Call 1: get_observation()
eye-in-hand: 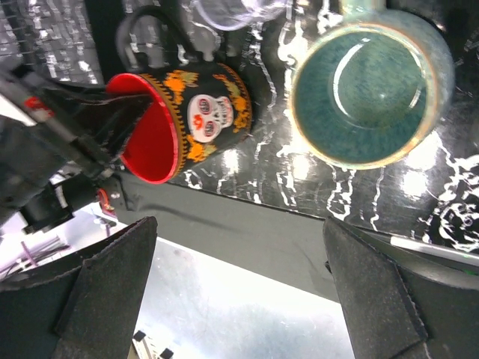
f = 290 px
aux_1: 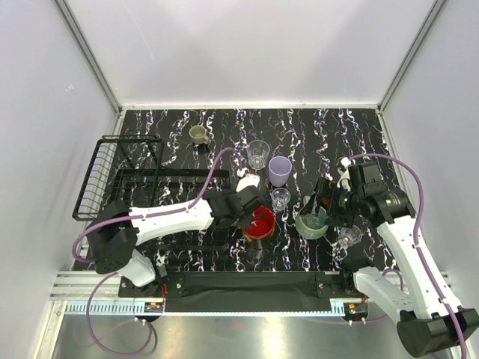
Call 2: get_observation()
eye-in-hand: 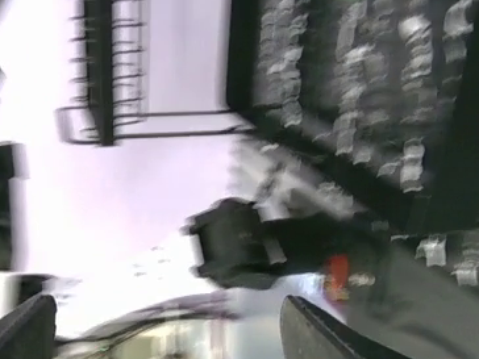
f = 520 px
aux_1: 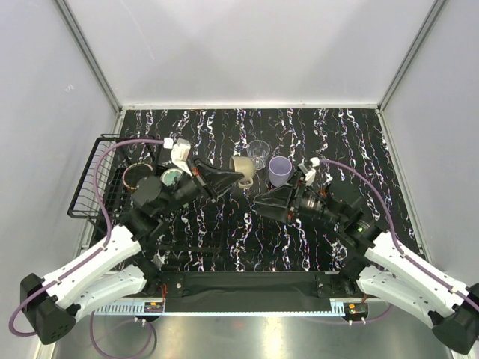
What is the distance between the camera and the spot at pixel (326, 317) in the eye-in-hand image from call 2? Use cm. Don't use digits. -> Twelve centimetres.
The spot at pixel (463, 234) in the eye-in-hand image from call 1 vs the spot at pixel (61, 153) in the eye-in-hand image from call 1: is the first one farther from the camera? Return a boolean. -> True
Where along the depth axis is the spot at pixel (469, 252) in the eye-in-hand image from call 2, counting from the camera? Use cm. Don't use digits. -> Forty centimetres.
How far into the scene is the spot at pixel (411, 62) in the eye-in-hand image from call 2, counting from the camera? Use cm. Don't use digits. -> Forty-five centimetres.
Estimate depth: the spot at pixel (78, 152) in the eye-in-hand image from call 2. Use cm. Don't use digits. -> Seventy-seven centimetres.
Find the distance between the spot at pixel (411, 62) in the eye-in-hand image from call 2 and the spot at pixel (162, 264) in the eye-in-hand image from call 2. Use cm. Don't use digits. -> Thirty centimetres.
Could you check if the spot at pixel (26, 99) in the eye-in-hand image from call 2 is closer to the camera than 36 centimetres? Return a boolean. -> False
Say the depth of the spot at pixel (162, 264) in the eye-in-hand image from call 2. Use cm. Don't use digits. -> Fifty-three centimetres.
